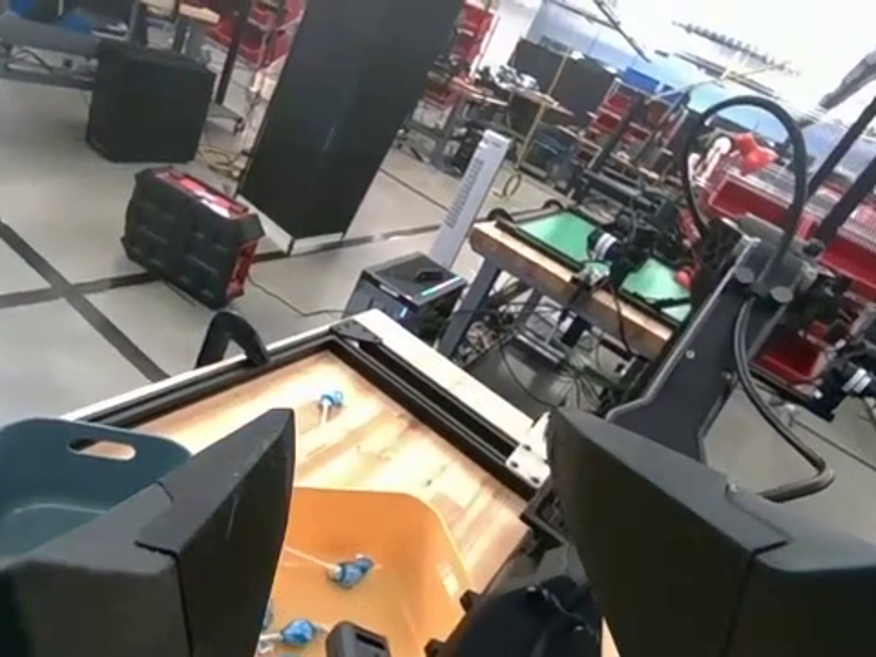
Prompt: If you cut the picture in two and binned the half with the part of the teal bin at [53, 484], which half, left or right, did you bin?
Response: left

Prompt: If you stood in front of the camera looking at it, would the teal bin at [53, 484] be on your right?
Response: yes

